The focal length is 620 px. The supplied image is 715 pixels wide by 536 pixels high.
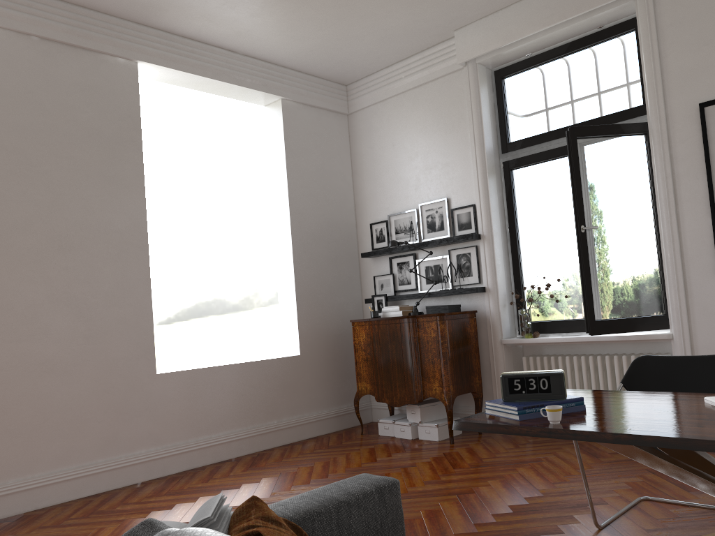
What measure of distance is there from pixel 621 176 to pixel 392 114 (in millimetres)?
2710

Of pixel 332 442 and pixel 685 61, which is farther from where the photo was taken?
pixel 332 442

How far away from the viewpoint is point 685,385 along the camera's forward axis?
350 centimetres

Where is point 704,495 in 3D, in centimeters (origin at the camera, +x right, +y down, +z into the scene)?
(209, 129, 373)

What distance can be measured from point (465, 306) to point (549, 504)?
2743mm

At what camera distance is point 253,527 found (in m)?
1.60

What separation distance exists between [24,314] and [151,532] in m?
3.80

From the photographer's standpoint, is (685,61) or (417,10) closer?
(685,61)

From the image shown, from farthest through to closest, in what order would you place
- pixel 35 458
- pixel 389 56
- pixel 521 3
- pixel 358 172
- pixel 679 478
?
pixel 358 172
pixel 389 56
pixel 521 3
pixel 35 458
pixel 679 478

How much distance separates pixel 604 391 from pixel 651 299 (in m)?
2.31

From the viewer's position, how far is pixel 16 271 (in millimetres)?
4656

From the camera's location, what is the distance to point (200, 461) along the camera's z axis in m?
5.58

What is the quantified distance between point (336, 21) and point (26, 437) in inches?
174

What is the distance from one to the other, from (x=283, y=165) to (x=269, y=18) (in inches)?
61.2

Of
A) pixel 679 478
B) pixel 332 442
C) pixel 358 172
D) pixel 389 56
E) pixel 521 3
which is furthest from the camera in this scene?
pixel 358 172

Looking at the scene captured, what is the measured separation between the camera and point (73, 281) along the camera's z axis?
16.2 feet

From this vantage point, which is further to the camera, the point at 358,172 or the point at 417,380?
the point at 358,172

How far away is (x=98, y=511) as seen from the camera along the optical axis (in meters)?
4.40

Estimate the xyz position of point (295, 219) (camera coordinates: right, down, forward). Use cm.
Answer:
(-67, -67, 668)

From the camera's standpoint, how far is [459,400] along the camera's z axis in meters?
6.36

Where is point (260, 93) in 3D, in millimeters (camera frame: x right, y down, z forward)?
(-1019, -1979, 6526)

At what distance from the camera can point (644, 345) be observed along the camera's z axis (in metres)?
5.45

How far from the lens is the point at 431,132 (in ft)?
21.5
